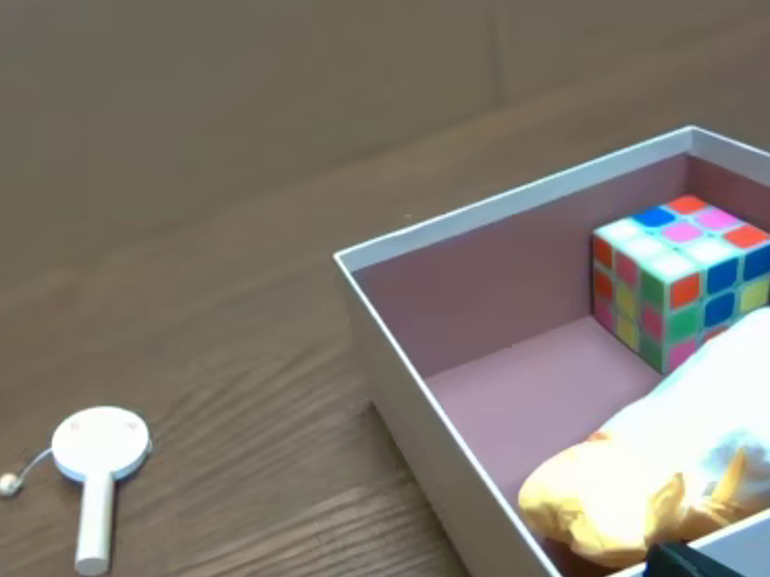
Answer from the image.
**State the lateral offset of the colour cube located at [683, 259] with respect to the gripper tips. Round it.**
Right: 7 in.

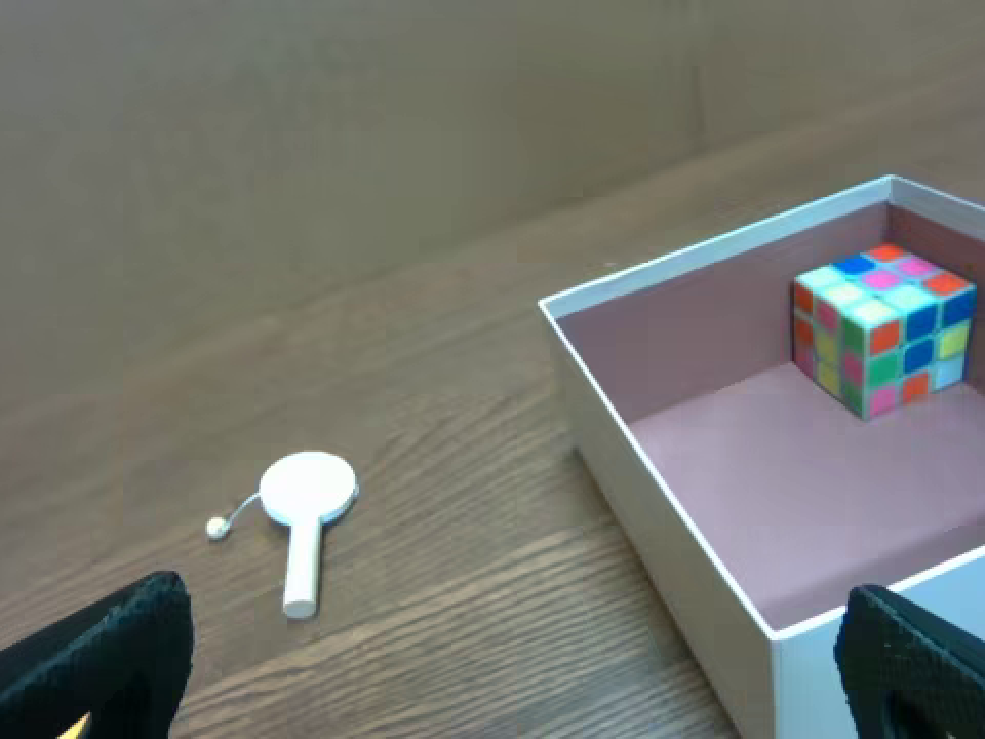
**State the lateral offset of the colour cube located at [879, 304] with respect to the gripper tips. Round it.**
Right: 6 in.

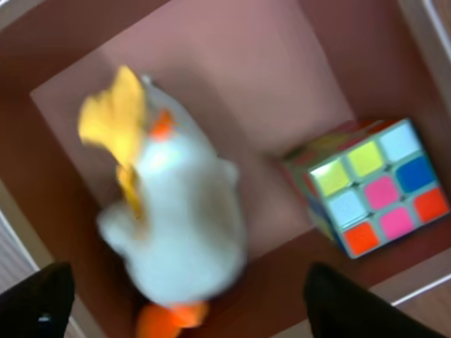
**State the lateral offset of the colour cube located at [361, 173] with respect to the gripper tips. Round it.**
Right: 4 in.

